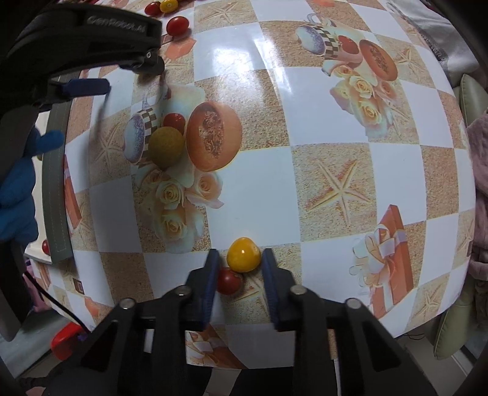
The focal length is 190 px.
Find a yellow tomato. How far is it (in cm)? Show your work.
Pixel: (243, 255)
Edge pixels: (231, 268), (255, 244)
Apparent span = sqrt((255 - 231)^2 + (268 - 244)^2) = 34 px
Actual span: about 2.2 cm
Depth = focal length * actual span / apparent span = 190 * 2.2 / 34 = 12.3 cm
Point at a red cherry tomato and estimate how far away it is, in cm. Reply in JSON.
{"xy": [229, 282], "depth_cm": 11.7}
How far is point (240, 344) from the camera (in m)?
0.134
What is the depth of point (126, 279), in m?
0.148
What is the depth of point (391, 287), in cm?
11.3
